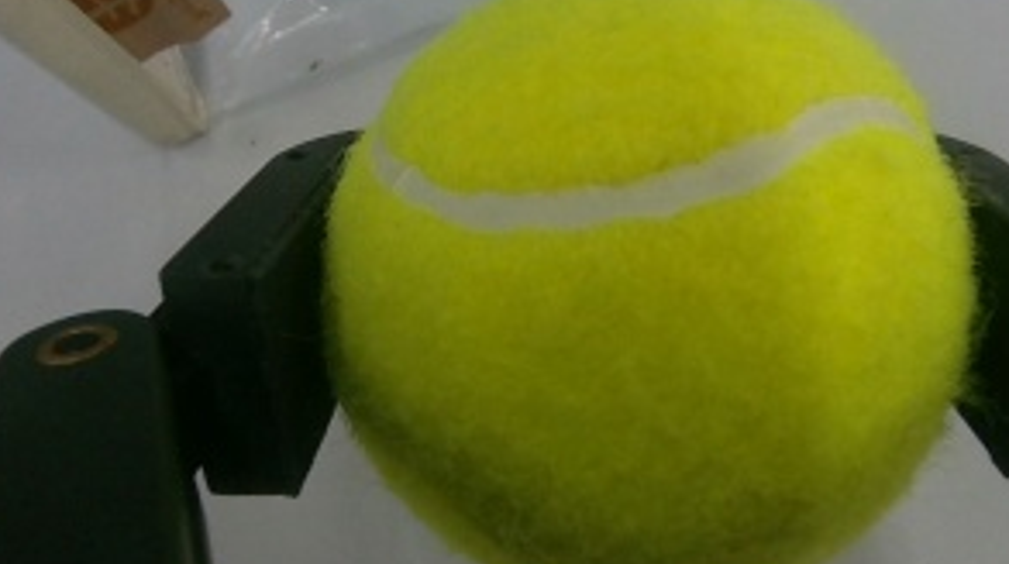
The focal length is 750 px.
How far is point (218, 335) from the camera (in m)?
0.071
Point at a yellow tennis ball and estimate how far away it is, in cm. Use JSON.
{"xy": [649, 242], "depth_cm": 6.3}
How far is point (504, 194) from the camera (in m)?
0.066
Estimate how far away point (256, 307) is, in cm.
7.0
